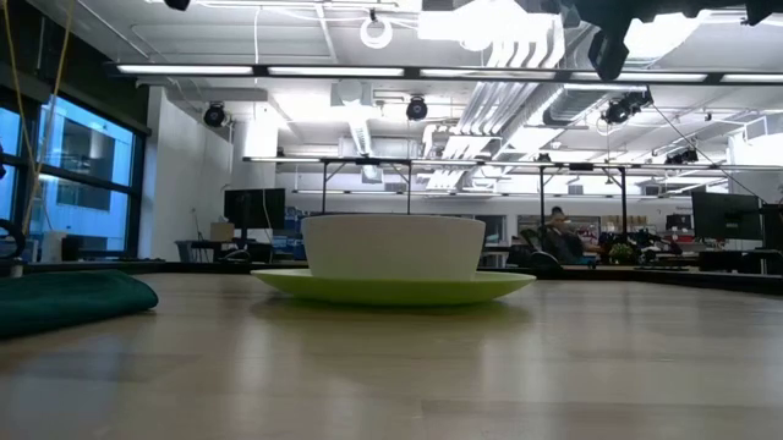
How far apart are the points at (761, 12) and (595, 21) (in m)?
0.154
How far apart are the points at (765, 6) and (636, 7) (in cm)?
10.9
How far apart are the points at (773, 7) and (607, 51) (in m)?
0.139
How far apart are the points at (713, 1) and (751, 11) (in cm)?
4.7
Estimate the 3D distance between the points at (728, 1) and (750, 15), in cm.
3.2
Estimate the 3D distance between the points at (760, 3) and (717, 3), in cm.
3.9
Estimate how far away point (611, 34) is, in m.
0.408
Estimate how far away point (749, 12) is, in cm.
40.0
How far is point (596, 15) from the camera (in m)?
0.397
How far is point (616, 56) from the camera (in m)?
0.428
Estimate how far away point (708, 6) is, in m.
0.396
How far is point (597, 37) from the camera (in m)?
0.469
